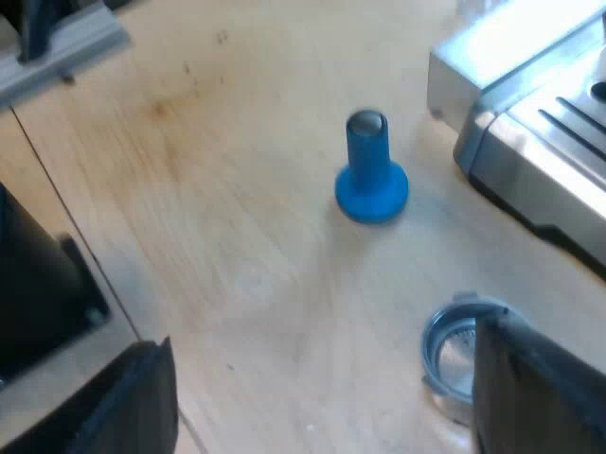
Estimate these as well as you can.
Estimate the distance between the camera and the desk near (236, 237). [m] Roughly is fine. -> 0.40
how about the surface at (153, 68), is it farther than 0.3 m from the camera
(Y/N) -> Y
Tell me how far into the scene the surface at (216, 103) sits, measured from the camera. [m] Roughly is fine. -> 0.47
What's the depth of the surface at (65, 200) in this frame? [m] Roughly is fine. -> 0.44
